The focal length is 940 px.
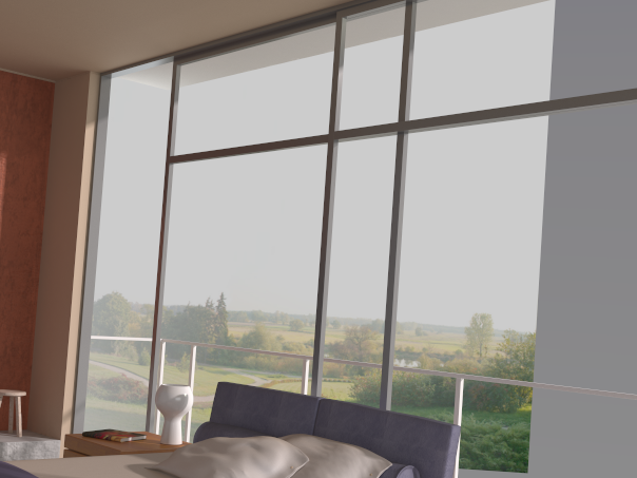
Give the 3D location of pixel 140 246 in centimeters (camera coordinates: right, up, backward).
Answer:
(-460, -19, -2405)

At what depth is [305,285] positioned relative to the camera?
24.3 m

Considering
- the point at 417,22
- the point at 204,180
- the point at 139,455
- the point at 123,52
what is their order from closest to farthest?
the point at 139,455
the point at 417,22
the point at 123,52
the point at 204,180

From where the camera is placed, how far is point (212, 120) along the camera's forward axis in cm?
2443

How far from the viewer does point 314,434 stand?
181 inches

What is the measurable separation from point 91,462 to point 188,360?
19.6m

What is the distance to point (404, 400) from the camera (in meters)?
24.2

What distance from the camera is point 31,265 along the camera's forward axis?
24.9ft

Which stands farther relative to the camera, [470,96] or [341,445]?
[470,96]

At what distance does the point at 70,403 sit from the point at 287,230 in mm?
17287

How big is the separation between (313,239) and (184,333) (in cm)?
416

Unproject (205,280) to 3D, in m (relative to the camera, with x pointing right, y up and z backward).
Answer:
(-2.94, -1.07, -24.10)

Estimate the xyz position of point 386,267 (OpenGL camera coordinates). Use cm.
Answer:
(177, -75, -2444)

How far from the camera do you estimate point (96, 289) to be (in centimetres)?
2388

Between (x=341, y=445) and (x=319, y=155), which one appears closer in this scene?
(x=341, y=445)

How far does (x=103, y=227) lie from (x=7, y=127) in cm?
1685

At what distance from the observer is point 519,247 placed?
81.1 feet

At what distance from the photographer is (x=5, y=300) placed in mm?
7418

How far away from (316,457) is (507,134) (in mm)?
21714

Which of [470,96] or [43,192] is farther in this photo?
[470,96]

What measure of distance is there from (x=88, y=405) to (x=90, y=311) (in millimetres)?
17297

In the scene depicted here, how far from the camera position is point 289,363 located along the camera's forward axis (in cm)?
2409

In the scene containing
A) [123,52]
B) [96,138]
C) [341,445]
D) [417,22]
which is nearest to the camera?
[341,445]
